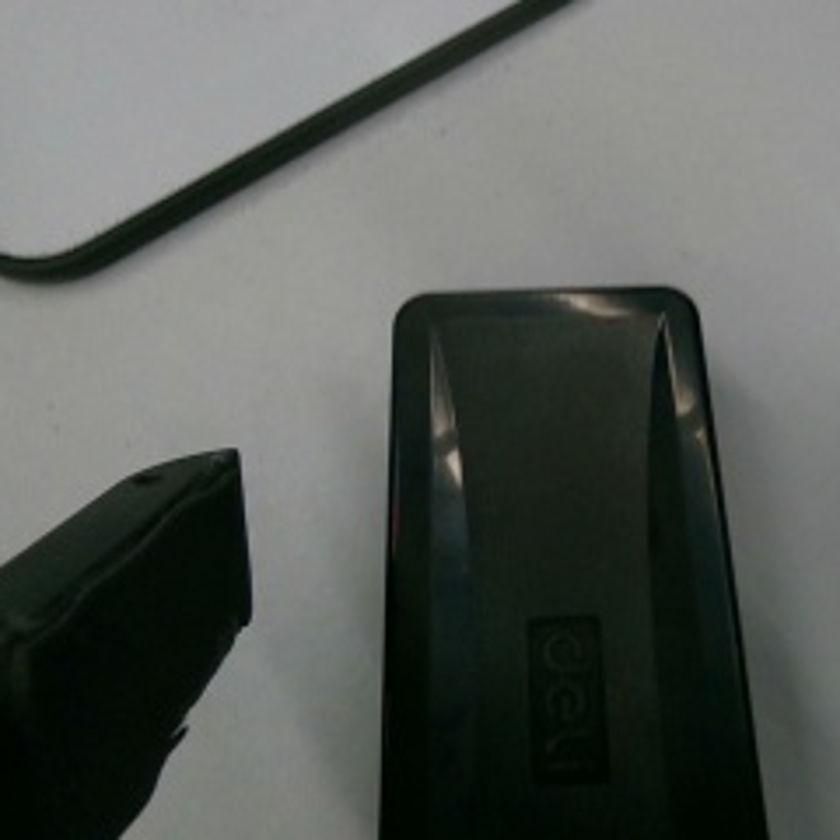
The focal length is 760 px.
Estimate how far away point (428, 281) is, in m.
0.153
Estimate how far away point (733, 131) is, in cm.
16.7
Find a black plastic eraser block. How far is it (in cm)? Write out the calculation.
Position in the image: (572, 722)
Endpoints: (390, 565), (729, 565)
Apparent size = 729 - 390 = 339 px
True size ~ 4.7 cm
Depth = focal length * true size / apparent size = 760 * 4.7 / 339 = 10.5 cm
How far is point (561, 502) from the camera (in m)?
0.110
